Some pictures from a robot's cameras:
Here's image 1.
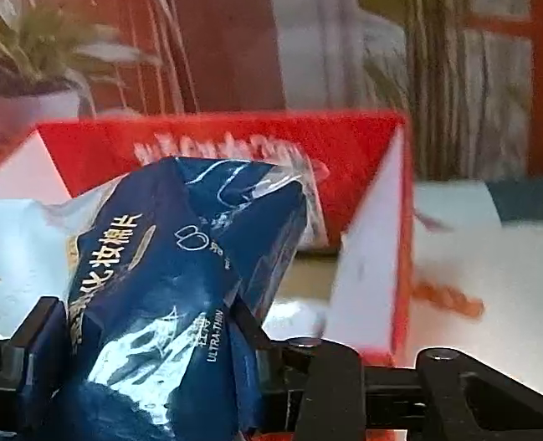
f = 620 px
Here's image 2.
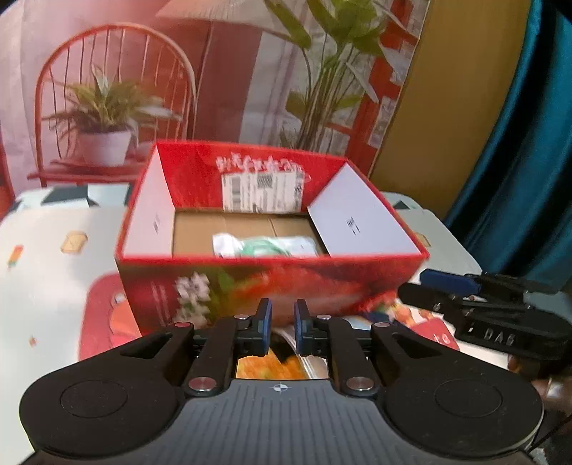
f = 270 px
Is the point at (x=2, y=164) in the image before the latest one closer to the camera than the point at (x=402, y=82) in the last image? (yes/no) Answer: Yes.
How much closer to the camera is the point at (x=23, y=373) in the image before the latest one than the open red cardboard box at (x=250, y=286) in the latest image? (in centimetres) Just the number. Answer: 12.7
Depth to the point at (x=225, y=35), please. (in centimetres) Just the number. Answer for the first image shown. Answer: 69.3
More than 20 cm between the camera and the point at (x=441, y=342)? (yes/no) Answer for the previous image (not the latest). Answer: Yes.
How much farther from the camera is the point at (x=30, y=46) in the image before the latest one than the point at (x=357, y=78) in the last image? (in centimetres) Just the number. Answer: 21.2
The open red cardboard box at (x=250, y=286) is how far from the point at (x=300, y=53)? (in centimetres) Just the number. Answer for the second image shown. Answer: 50.6
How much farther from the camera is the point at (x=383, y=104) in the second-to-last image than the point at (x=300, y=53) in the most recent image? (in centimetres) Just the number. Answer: 24.5
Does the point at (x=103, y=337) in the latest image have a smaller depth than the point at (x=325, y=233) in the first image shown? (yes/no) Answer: Yes.
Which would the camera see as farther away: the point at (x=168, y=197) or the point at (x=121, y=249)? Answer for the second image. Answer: point at (x=168, y=197)
